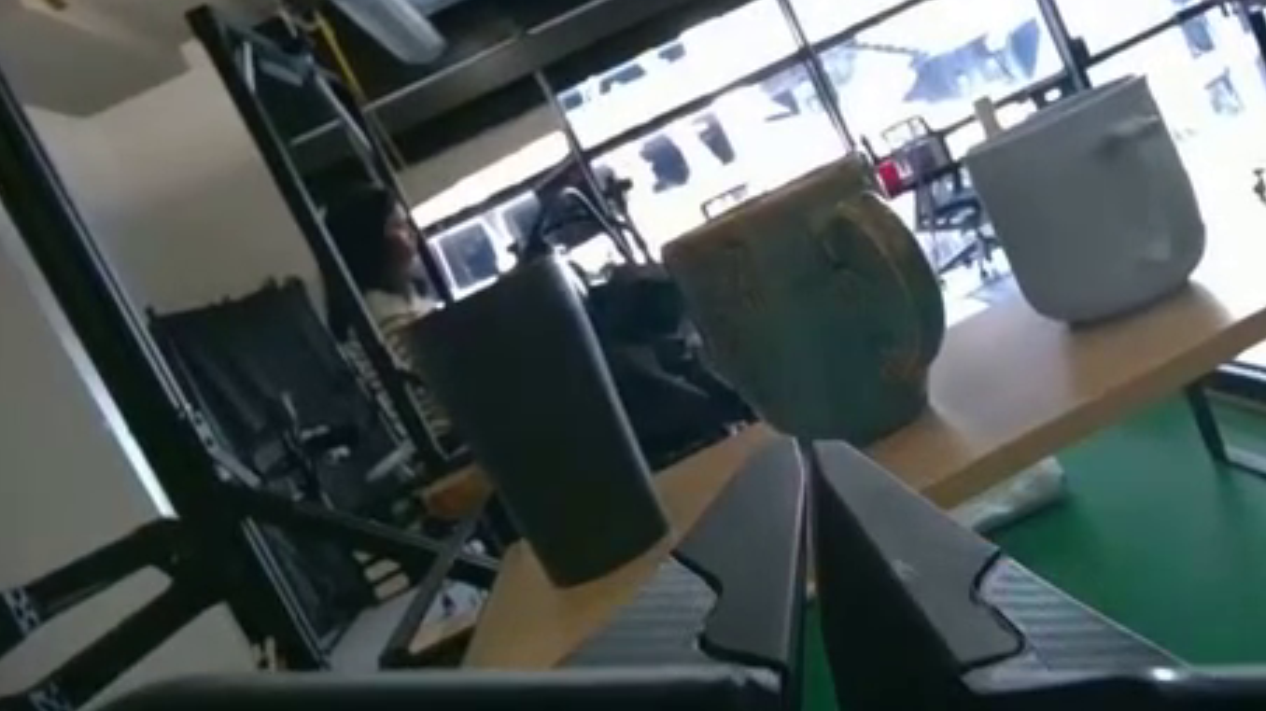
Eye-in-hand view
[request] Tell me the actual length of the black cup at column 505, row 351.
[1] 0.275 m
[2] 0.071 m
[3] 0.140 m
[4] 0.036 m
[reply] [3]
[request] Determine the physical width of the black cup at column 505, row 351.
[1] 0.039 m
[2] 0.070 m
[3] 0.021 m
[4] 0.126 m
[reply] [2]
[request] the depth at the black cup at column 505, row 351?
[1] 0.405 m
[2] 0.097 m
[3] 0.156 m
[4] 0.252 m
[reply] [1]
